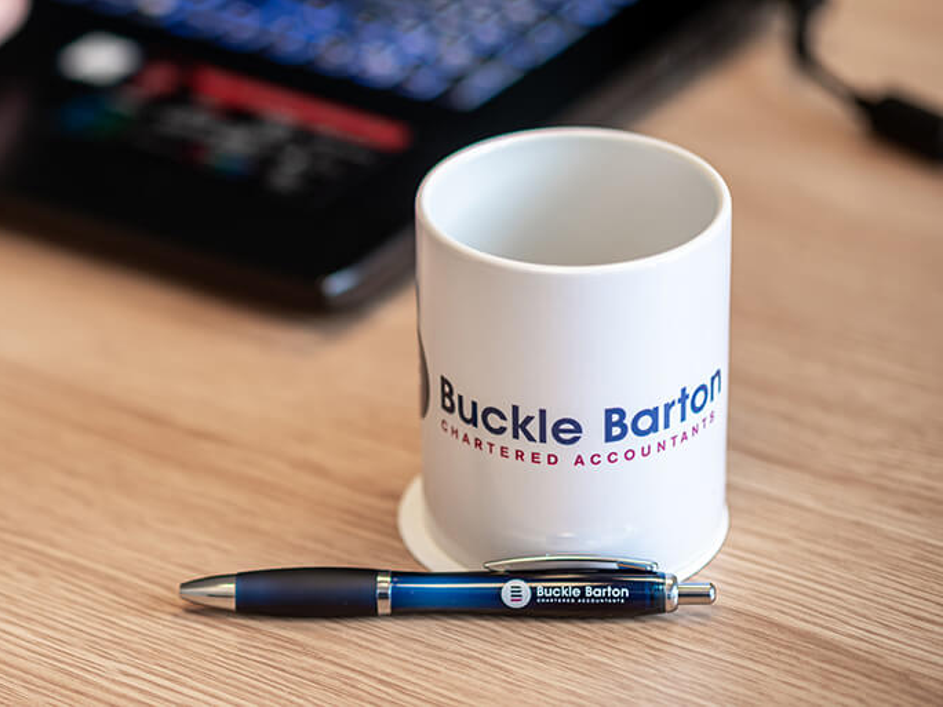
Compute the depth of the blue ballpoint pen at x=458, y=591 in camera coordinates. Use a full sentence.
Measured from the camera, the blue ballpoint pen at x=458, y=591 is 59 centimeters away.
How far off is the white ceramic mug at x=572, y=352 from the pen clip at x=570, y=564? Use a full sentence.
The pen clip at x=570, y=564 and the white ceramic mug at x=572, y=352 are 7 centimeters apart.
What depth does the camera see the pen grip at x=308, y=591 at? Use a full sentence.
The depth at the pen grip at x=308, y=591 is 60 centimeters.
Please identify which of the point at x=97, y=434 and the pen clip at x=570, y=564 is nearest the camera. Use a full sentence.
In the comparison between the point at x=97, y=434 and the pen clip at x=570, y=564, the closer to the camera is the pen clip at x=570, y=564.
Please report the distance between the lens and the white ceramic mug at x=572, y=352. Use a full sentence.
Looking through the camera, the white ceramic mug at x=572, y=352 is about 55 centimeters away.
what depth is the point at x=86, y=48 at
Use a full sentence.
The camera is separated from the point at x=86, y=48 by 85 centimeters.
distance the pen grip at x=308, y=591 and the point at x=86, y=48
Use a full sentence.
The actual distance between the pen grip at x=308, y=591 and the point at x=86, y=48 is close to 31 centimeters.
